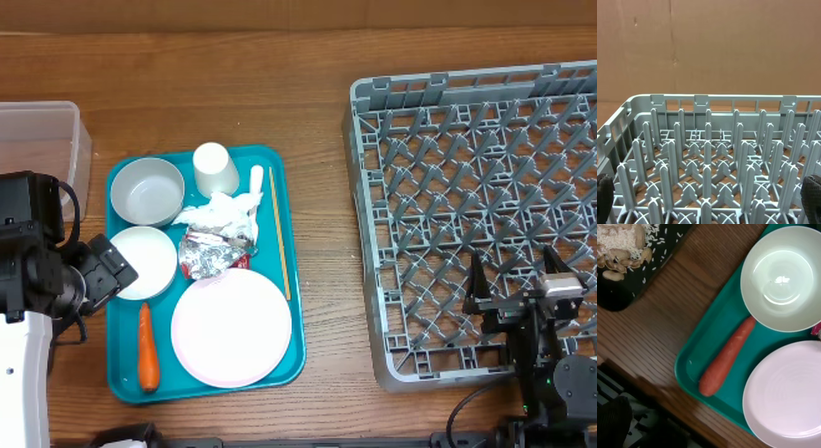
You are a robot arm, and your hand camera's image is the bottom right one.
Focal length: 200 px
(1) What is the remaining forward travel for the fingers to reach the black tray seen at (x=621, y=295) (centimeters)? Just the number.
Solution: 20.6
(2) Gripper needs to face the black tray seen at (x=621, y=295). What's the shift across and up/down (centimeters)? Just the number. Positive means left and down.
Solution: [+14.8, +0.0]
